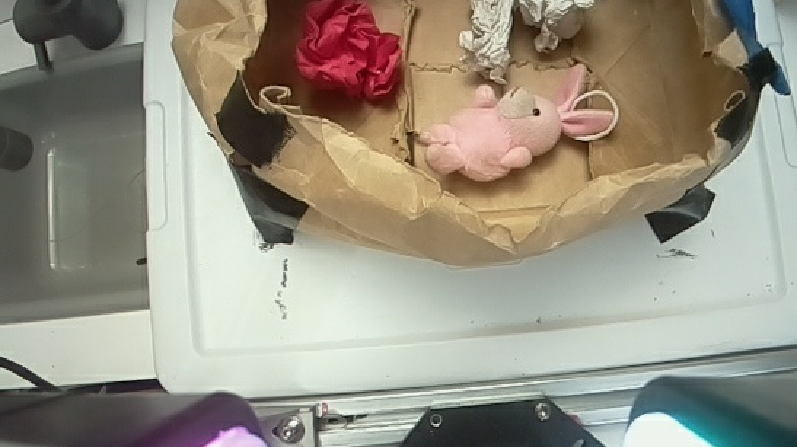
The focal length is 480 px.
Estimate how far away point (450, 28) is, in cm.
29.6
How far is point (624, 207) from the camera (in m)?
0.170
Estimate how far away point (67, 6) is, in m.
0.290
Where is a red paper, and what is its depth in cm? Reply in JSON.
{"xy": [348, 44], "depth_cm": 26.5}
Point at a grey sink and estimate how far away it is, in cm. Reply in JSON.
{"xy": [63, 210], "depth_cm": 34.3}
